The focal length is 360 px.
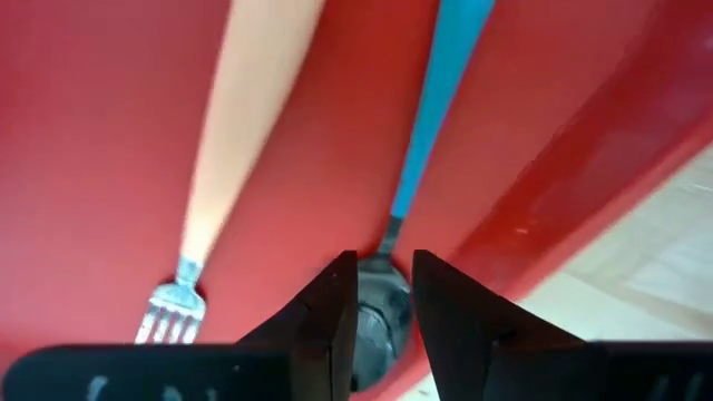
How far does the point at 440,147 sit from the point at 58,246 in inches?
6.51

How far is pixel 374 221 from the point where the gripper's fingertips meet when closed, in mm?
28

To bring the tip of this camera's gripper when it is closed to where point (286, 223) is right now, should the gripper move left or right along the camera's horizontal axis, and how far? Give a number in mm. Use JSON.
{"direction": "left", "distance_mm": 38}

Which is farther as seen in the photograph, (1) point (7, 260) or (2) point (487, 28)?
(1) point (7, 260)

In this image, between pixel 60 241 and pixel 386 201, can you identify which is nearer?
pixel 386 201

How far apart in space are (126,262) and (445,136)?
0.479 ft

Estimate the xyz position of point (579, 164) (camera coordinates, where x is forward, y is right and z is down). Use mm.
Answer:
(108, 67, -12)

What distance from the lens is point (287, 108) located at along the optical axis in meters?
0.11

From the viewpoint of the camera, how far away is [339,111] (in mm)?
110

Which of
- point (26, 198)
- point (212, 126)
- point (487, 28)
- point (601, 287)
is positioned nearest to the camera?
point (487, 28)

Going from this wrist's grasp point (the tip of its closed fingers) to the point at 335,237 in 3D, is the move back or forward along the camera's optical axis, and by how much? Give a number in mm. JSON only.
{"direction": "forward", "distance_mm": 32}

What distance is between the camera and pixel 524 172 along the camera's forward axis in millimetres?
116

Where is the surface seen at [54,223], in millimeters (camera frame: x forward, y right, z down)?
(146, -125, 8)

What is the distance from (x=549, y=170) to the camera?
11.3 centimetres

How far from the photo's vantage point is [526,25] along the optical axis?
90 millimetres

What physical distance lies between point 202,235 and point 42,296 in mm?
106

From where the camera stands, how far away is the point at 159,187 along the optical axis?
0.13 meters

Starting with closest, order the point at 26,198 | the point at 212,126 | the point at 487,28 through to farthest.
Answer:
the point at 487,28, the point at 212,126, the point at 26,198

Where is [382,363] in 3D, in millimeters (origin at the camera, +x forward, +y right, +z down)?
(146, 9, 65)

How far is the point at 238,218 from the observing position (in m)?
0.14

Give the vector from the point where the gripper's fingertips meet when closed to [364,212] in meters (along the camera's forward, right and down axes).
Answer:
(0.023, -0.008, -0.016)

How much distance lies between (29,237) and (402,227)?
6.21 inches

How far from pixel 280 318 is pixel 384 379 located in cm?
10.5

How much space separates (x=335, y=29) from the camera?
0.308 feet

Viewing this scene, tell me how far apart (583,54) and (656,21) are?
0.060 feet

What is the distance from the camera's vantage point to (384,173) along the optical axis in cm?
12.1

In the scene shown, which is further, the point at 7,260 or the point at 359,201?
the point at 7,260
